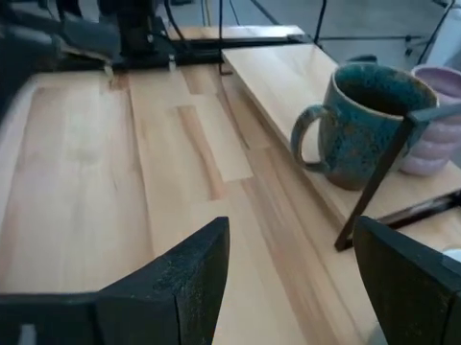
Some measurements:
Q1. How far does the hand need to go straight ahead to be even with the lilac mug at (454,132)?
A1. 22.7 cm

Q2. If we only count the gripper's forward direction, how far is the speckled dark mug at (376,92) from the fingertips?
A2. 24.9 cm

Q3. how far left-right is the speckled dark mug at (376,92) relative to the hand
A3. right by 10.8 cm

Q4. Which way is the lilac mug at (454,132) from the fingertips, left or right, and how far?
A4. right by 19.0 cm

